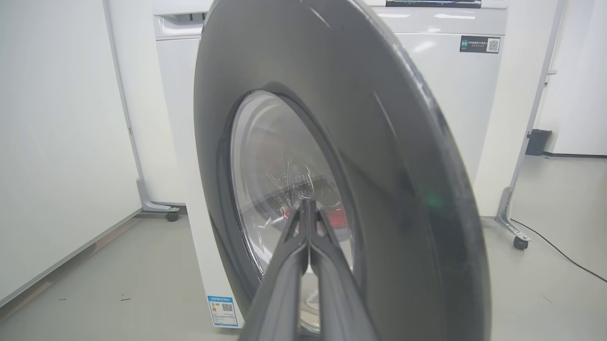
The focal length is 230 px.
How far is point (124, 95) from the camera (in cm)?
90.9
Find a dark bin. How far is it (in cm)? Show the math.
Location: (538, 136)
Endpoints: (536, 155), (541, 129)
Span in the image = √((541 − 536)² + (155 − 129)²) = 26 px
Physical span ≈ 23.6 cm
Depth = focal length × physical span / span in the image = 230 × 23.6 / 26 = 208.8 cm
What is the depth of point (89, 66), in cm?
75.3
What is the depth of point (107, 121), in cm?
84.7
